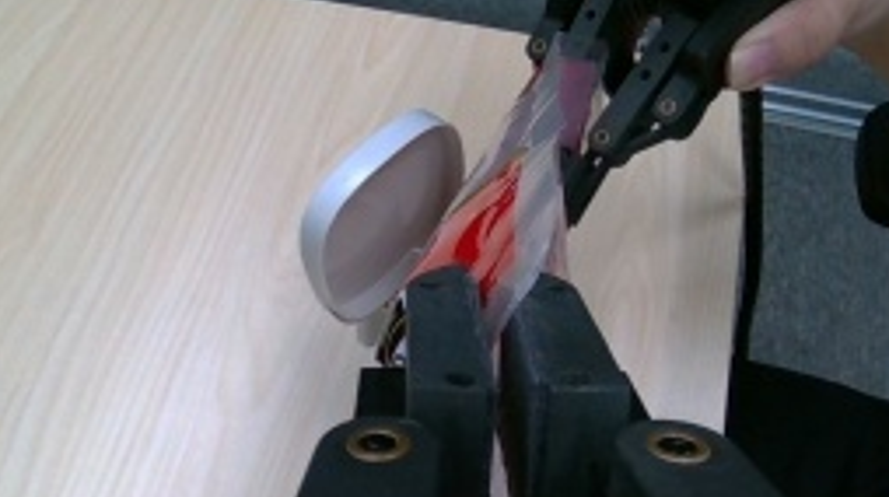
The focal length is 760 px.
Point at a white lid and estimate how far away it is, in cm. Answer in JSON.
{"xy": [372, 215], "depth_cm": 26.8}
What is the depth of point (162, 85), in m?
0.505
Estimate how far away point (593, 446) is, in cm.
8.5
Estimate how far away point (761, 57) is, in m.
0.249
